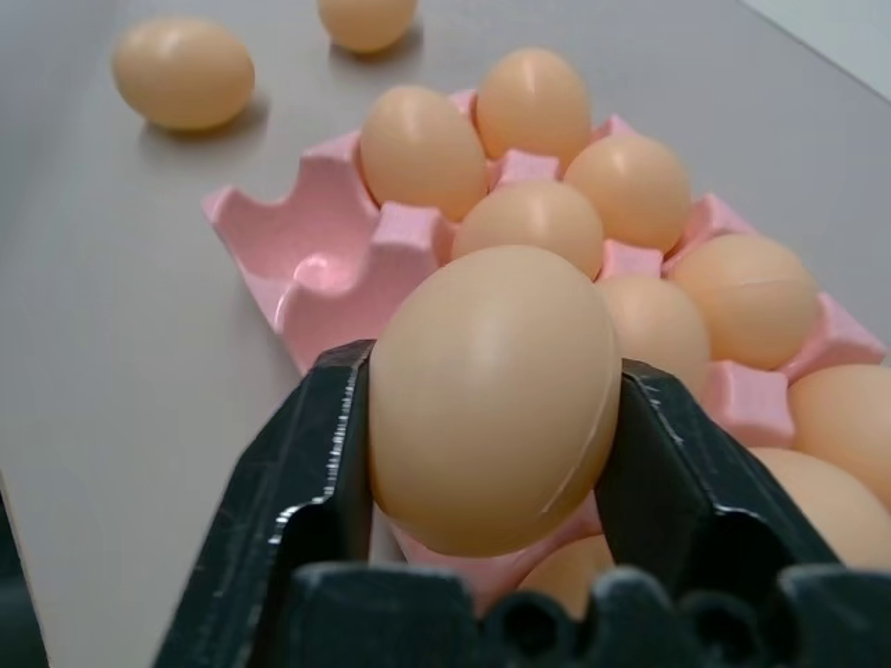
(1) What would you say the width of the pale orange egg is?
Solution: It's about 3.5 cm across.
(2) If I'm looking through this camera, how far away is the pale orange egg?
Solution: Maybe 7.2 cm.
